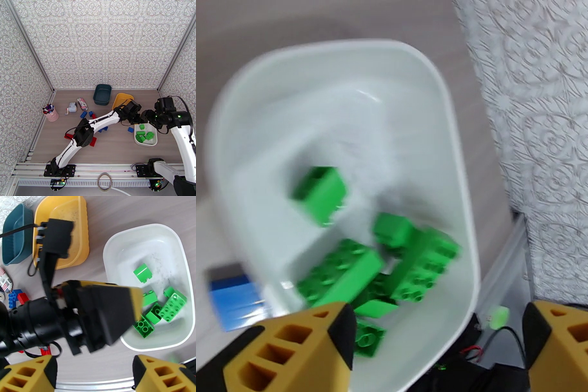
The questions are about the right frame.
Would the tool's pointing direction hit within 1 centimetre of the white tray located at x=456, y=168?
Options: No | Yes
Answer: No
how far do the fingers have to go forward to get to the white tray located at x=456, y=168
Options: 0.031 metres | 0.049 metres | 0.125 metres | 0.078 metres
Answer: 0.125 metres
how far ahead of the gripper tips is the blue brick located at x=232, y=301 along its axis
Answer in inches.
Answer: 0.9 inches
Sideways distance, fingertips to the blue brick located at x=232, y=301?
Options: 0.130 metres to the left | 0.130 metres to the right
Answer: 0.130 metres to the left
